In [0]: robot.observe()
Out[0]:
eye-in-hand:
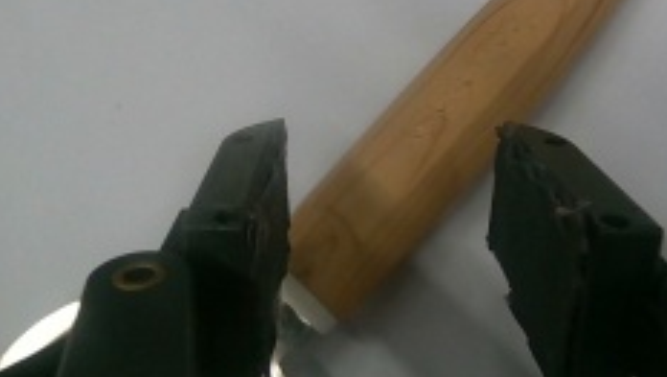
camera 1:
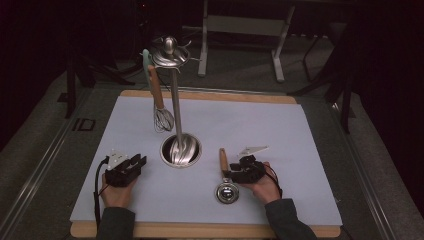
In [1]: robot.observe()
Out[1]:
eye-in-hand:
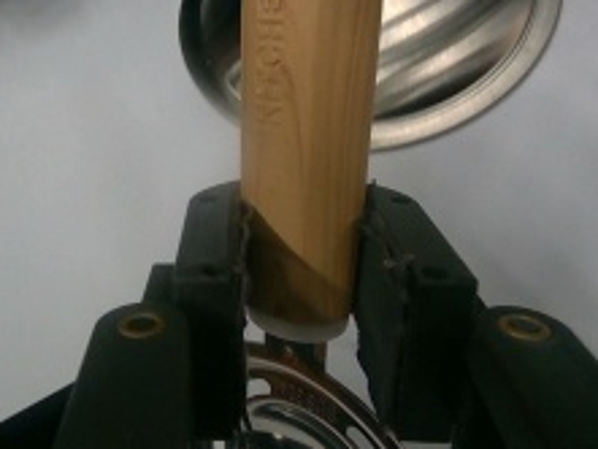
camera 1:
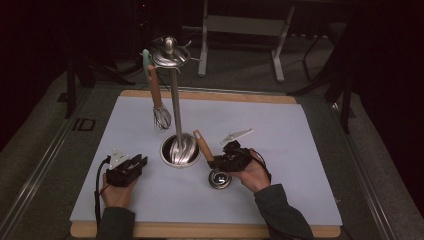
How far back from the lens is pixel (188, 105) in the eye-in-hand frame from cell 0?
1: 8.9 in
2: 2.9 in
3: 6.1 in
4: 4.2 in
3: 6.1 in
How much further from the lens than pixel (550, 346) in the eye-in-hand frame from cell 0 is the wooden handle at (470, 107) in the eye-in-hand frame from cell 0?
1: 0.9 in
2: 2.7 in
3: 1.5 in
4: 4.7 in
3: 1.5 in
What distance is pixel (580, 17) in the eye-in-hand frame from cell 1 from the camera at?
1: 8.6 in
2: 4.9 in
1: 8.6 in
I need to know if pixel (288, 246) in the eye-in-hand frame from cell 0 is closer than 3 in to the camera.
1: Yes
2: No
2: No
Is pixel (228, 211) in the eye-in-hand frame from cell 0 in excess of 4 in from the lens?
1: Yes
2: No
2: No
